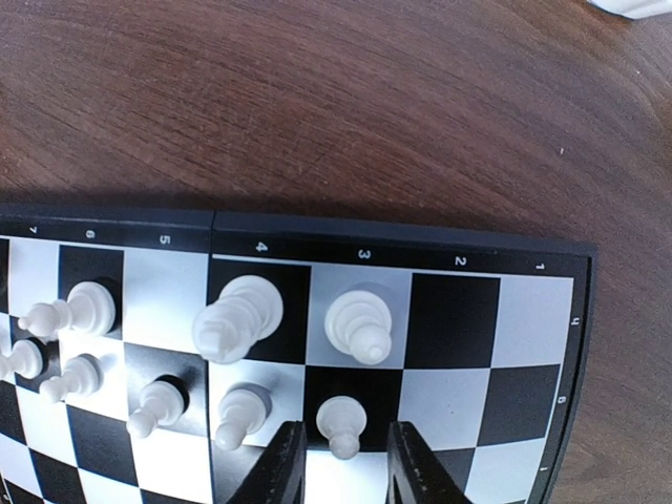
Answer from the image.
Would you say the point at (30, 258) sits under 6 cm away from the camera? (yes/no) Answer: No
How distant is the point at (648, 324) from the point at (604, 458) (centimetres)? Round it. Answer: Looks like 8 cm.
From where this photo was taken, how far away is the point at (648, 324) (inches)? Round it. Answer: Roughly 5 in.
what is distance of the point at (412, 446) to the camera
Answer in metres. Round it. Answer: It's 0.08 m away.
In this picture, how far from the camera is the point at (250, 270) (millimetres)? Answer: 108 mm.
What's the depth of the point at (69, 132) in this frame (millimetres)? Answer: Approximately 120 mm.
